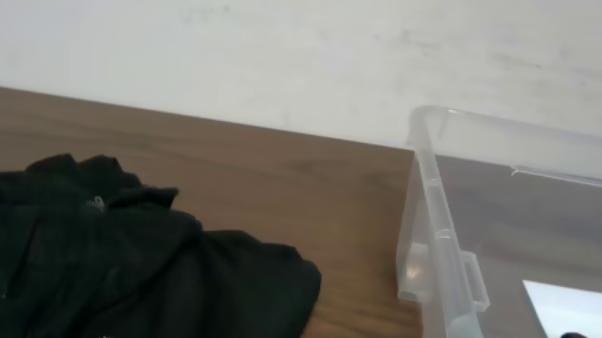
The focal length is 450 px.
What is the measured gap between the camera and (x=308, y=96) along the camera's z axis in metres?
0.60

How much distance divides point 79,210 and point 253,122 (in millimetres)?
355

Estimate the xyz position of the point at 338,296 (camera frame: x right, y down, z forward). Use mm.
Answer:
(30, 102, 348)

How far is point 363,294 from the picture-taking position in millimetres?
353

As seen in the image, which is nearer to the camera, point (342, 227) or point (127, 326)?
point (127, 326)

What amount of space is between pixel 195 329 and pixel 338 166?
323 mm

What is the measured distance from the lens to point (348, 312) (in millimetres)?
334

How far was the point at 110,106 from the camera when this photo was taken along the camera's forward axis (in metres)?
0.62

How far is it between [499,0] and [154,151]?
1.454 feet

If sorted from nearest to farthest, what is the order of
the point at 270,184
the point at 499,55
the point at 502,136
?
the point at 502,136, the point at 270,184, the point at 499,55

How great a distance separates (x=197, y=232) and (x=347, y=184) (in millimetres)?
237

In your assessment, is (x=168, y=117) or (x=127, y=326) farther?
(x=168, y=117)

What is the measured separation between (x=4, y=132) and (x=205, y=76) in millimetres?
235

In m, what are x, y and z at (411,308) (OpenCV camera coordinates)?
(0.088, 0.112, 0.345)

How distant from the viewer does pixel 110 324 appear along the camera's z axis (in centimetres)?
23.9

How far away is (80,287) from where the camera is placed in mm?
243

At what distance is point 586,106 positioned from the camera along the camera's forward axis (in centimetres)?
57.8

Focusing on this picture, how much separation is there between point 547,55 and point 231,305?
1.659 ft

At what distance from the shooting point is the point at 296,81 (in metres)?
0.59

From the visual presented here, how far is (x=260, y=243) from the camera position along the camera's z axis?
335mm

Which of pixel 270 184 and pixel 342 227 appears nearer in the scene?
pixel 342 227

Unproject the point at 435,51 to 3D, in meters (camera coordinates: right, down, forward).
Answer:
(0.169, -0.147, 0.562)

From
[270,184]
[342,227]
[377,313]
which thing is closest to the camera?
[377,313]
